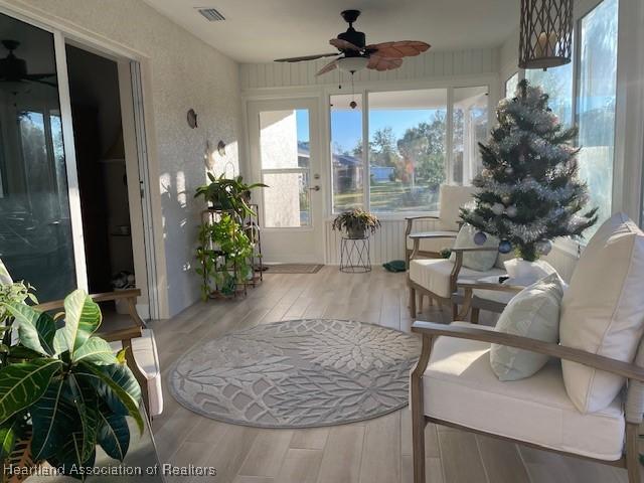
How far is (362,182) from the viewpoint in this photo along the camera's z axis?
619cm

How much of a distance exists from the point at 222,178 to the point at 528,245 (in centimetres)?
300

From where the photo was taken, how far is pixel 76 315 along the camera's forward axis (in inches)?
56.7

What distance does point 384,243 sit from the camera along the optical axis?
6168 mm

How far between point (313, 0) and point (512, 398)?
10.6 ft

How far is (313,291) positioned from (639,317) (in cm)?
369

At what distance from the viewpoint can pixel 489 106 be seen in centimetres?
573

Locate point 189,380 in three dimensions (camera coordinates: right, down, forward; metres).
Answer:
(-0.77, 0.81, 2.89)

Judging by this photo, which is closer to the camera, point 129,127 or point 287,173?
point 129,127

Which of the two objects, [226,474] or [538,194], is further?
[538,194]

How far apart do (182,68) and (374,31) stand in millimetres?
1826

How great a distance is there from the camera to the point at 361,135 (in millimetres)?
6109

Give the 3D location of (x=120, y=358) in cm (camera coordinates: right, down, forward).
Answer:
(-63, 37, 155)

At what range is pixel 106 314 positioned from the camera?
14.3 feet

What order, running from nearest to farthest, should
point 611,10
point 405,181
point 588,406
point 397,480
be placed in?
point 588,406 → point 397,480 → point 611,10 → point 405,181

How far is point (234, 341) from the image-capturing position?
353 centimetres

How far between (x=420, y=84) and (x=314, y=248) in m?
2.39

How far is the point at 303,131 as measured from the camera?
6.24 meters

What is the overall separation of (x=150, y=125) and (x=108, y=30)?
2.53 ft

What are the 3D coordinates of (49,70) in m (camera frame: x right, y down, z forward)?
(-1.62, -1.02, 2.95)

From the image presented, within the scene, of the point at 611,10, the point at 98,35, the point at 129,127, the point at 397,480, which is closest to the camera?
the point at 397,480

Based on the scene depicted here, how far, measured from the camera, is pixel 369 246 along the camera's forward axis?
6211 mm

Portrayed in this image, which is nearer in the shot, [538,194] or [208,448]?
[208,448]
